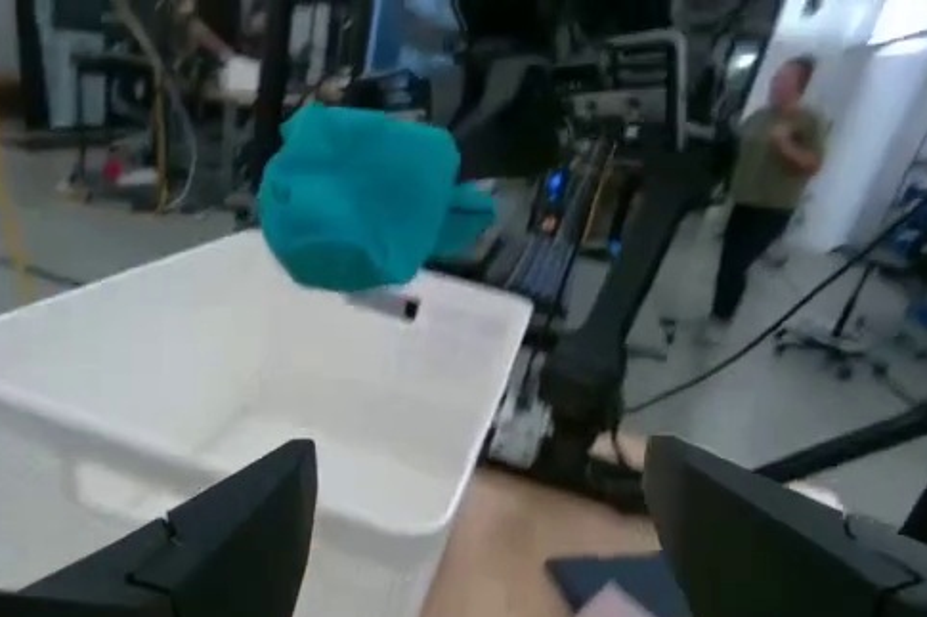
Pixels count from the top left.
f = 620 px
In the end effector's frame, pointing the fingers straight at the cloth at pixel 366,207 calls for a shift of 3.1 centimeters left and 2.7 centimeters up.
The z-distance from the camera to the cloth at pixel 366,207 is 23.1 centimeters.
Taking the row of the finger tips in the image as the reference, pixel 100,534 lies below it.
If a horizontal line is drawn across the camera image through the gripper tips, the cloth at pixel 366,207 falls above it.
